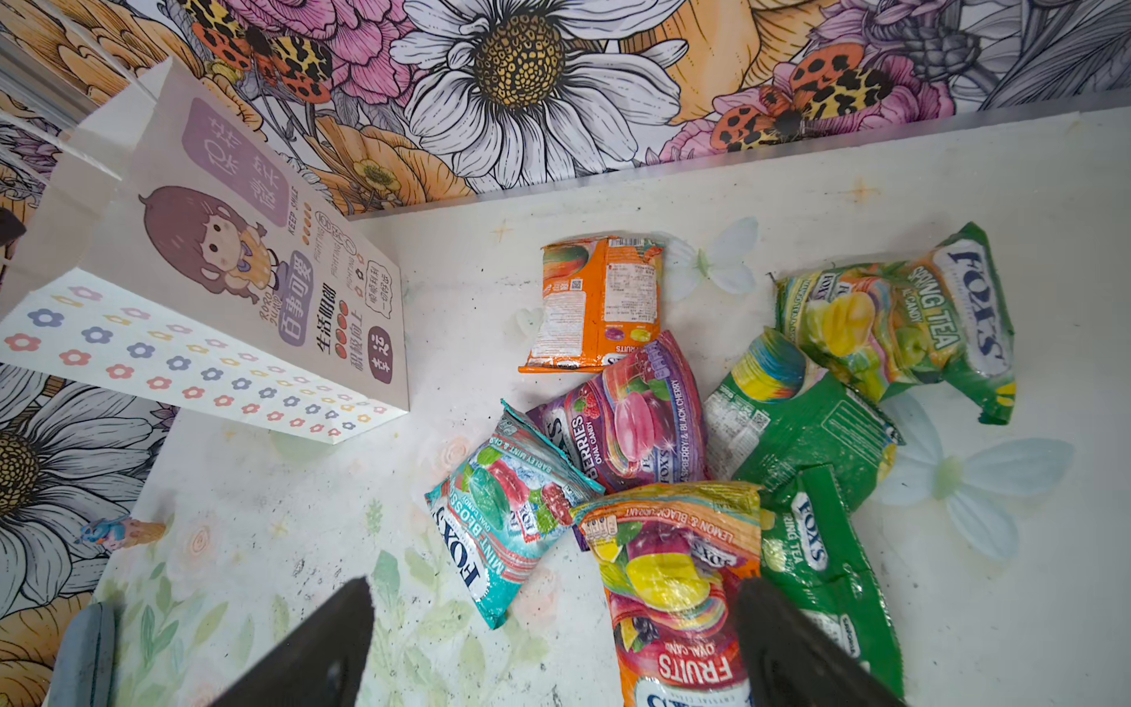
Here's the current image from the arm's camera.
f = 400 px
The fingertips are 10.0 in off the table.
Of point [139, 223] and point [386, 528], point [139, 223] is higher.
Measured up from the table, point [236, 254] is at 8.0 in.
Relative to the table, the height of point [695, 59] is 3.5 in.
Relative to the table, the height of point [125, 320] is 9.3 in.
